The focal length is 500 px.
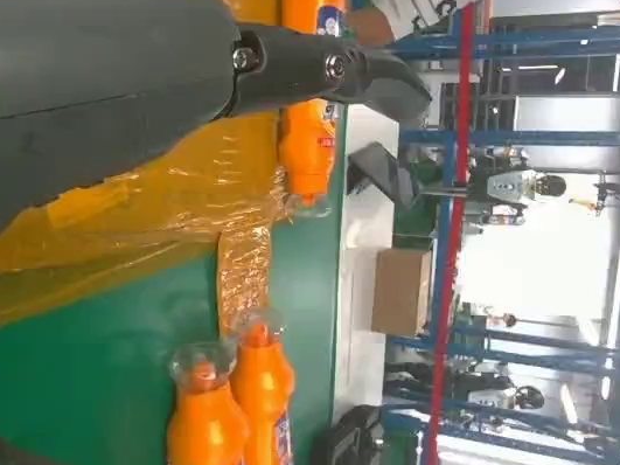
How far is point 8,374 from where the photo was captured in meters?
0.304

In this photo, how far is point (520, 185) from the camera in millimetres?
2901

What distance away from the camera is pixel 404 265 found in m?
1.203

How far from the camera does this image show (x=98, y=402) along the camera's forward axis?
0.376 meters

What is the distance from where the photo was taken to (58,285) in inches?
13.12

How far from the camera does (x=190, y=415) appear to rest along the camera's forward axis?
17.01 inches

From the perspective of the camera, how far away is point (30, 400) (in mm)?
320

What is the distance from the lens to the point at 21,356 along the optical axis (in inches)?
12.27
